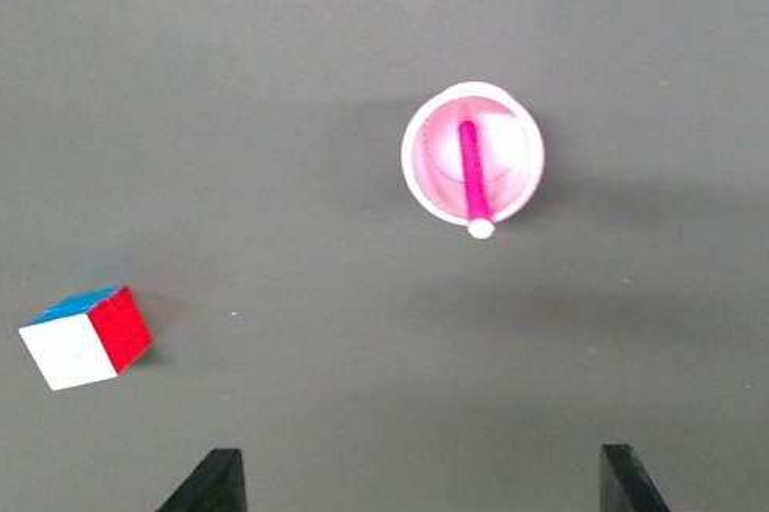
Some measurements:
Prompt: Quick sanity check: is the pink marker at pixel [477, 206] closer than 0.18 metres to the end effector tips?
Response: No.

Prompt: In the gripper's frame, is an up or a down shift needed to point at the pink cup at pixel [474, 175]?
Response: up

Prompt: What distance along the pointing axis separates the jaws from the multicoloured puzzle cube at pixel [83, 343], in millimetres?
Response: 324

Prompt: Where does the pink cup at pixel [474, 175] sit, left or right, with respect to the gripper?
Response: right

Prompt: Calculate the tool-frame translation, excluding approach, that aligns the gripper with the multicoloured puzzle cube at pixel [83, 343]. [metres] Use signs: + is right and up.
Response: (-0.299, -0.037)

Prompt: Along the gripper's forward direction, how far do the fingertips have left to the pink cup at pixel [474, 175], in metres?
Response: 0.257

